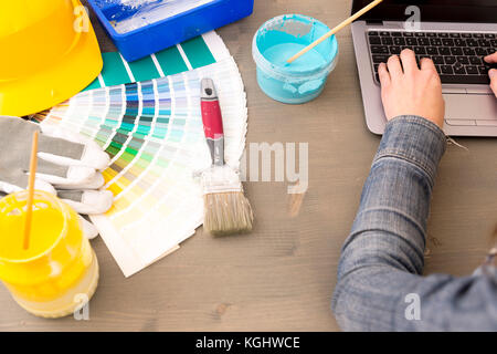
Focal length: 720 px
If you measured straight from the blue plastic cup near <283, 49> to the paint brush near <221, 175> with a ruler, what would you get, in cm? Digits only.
22.4
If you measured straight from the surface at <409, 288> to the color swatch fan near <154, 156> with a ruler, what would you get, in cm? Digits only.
37.7
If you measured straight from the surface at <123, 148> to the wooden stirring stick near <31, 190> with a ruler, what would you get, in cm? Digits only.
22.0
